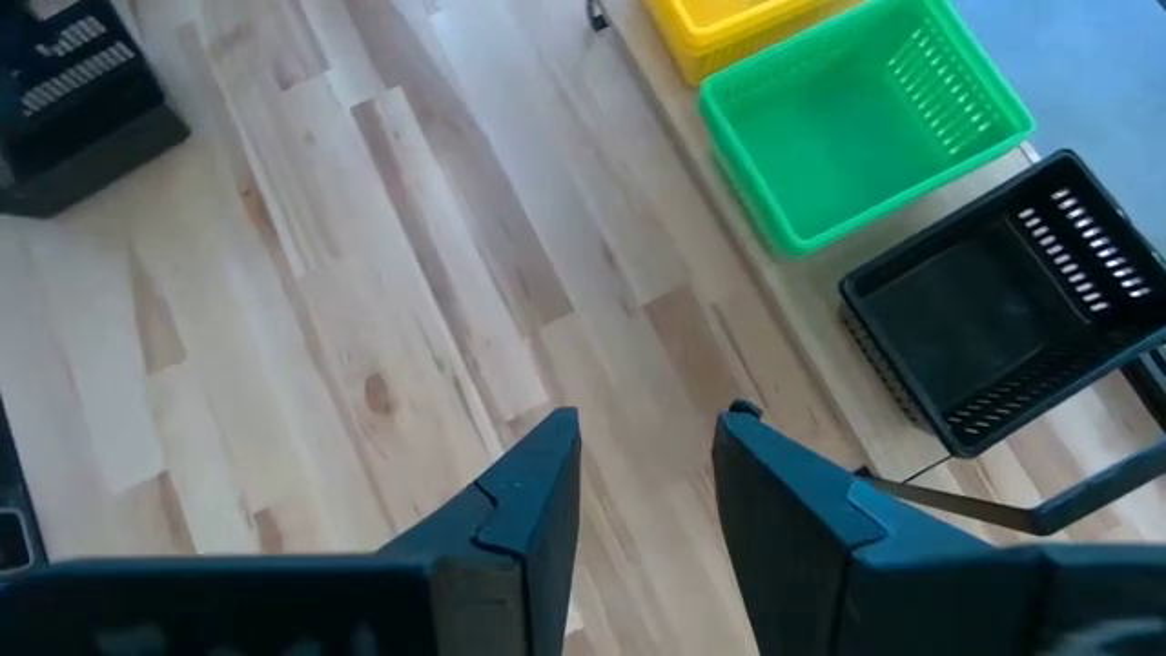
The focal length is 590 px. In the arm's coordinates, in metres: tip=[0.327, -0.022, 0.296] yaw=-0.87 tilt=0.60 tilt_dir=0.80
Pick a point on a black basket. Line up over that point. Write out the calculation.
Black basket: at (1010, 303)
Going straight down, the gripper lands at: (637, 460)
Gap right in the image ≈ 0.237 m
Gap up in the image ≈ 0.097 m
Image right, in the arm's axes = (cos(yaw), sin(yaw)) = (cos(-0.87), sin(-0.87)) = (0.645, -0.764)
Image up, in the arm's axes = (-sin(yaw), cos(yaw)) = (0.764, 0.645)
Move = gap right × image right + gap up × image up = 0.237 × (0.645, -0.764) + 0.097 × (0.764, 0.645) = (0.227, -0.119) m
New position = tip + move = (0.327, -0.022) + (0.227, -0.119) = (0.554, -0.141) m
Distance to move = √(0.227² + (-0.119)²) = 0.256 m
Lined up to begin with (within 0.02 m)? 0.256 ≥ 0.02, so no
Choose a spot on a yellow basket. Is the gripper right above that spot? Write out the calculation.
Yellow basket: at (718, 30)
Going straight down, the gripper lands at: (637, 460)
Gap right in the image ≈ 0.051 m
Gap up in the image ≈ 0.246 m
Image right, in the arm's axes = (cos(yaw), sin(yaw)) = (cos(-0.87), sin(-0.87)) = (0.645, -0.764)
Image up, in the arm's axes = (-sin(yaw), cos(yaw)) = (0.764, 0.645)
Move = gap right × image right + gap up × image up = 0.051 × (0.645, -0.764) + 0.246 × (0.764, 0.645) = (0.221, 0.120) m
New position = tip + move = (0.327, -0.022) + (0.221, 0.120) = (0.548, 0.098) m
Distance to move = √(0.221² + 0.120²) = 0.251 m
Lined up (within 0.02 m)? 0.251 ≥ 0.02, so no
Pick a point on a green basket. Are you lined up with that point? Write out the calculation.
Green basket: at (871, 108)
Going straight down, the gripper lands at: (637, 460)
Gap right in the image ≈ 0.164 m
Gap up in the image ≈ 0.237 m
Image right, in the arm's axes = (cos(yaw), sin(yaw)) = (cos(-0.87), sin(-0.87)) = (0.645, -0.764)
Image up, in the arm's axes = (-sin(yaw), cos(yaw)) = (0.764, 0.645)
Move = gap right × image right + gap up × image up = 0.164 × (0.645, -0.764) + 0.237 × (0.764, 0.645) = (0.287, 0.028) m
New position = tip + move = (0.327, -0.022) + (0.287, 0.028) = (0.614, 0.006) m
Distance to move = √(0.287² + 0.028²) = 0.288 m
Lined up (within 0.02 m)? 0.288 ≥ 0.02, so no
